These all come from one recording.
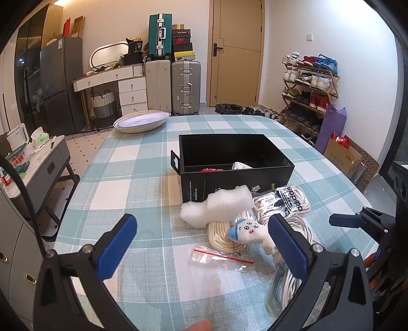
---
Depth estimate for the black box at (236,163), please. 30.9 centimeters
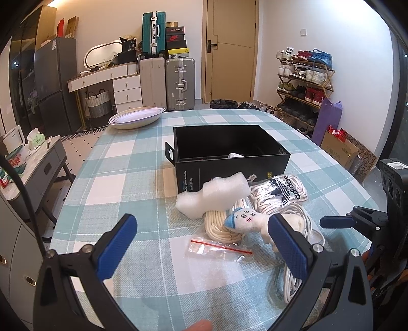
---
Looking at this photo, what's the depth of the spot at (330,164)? 33.9 centimeters
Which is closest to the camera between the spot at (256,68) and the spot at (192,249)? the spot at (192,249)
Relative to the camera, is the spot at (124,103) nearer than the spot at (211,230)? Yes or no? no
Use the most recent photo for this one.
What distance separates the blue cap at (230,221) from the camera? 17.0 centimeters
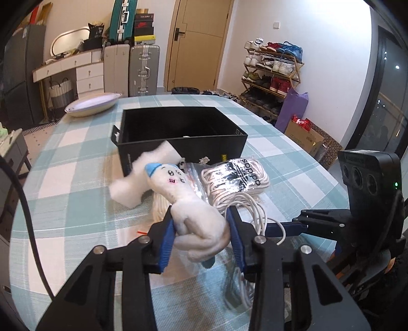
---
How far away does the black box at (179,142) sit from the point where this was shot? 18.5 centimeters
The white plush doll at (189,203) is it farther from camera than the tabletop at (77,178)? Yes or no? no
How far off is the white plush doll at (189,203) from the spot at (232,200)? 8.5 centimeters
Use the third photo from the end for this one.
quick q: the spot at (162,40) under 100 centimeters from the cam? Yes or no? no
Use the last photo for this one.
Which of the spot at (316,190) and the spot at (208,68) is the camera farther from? the spot at (208,68)
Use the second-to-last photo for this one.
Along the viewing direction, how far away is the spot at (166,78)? 159.6 centimeters
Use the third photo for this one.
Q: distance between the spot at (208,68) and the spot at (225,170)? 262.6 centimeters
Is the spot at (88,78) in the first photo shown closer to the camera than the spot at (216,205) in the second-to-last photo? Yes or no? no
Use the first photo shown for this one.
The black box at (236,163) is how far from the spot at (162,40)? 185.1 centimeters
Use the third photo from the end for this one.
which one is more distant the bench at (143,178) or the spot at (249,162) the spot at (249,162)
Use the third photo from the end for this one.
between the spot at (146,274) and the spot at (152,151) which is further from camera the spot at (152,151)
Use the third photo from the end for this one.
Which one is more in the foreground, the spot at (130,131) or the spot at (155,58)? the spot at (130,131)
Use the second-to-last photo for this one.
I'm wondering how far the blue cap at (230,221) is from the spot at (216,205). 2.6 centimeters
